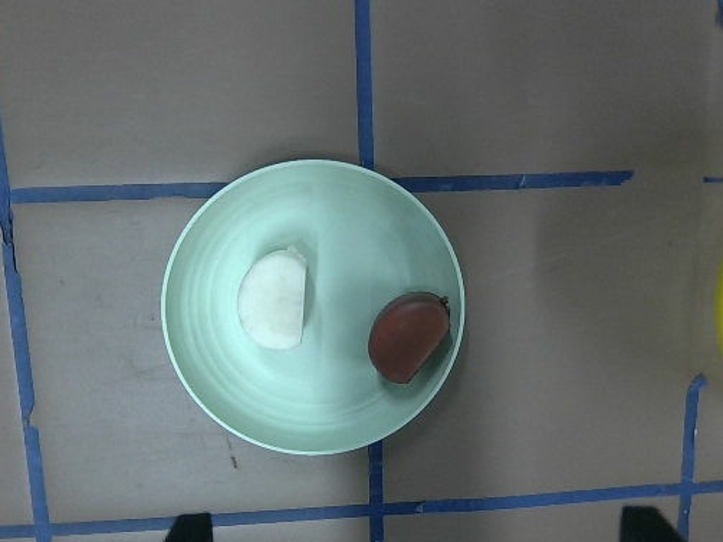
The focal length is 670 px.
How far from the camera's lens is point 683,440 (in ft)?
1.648

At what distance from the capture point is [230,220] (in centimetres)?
44.1

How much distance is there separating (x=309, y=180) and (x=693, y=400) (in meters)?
0.329

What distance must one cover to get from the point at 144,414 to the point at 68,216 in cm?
14.5

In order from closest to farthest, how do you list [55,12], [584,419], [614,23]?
1. [55,12]
2. [614,23]
3. [584,419]

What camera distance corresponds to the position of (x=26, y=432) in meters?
0.459

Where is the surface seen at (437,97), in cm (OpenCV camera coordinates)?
(5.1, -11.6, 44.8)

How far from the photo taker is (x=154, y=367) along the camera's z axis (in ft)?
1.510

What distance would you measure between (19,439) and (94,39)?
274 millimetres

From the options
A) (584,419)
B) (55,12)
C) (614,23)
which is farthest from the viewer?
(584,419)

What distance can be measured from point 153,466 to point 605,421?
1.091ft

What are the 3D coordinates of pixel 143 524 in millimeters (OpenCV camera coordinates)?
(-158, 183, 477)

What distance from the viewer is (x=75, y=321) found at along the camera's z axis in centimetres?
45.1

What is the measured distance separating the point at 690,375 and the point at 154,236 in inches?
15.73

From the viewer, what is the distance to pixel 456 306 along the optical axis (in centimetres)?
44.7

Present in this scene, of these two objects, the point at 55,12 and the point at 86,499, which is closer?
the point at 55,12

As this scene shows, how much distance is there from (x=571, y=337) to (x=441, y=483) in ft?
0.473

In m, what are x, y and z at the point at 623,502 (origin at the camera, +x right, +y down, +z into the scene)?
(0.201, 0.178, 0.507)

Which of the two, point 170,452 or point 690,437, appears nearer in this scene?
point 170,452

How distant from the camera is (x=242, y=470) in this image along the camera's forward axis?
0.477 metres

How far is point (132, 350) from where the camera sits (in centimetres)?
45.7

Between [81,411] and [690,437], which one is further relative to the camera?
[690,437]

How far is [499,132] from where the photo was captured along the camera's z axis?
45.5 centimetres
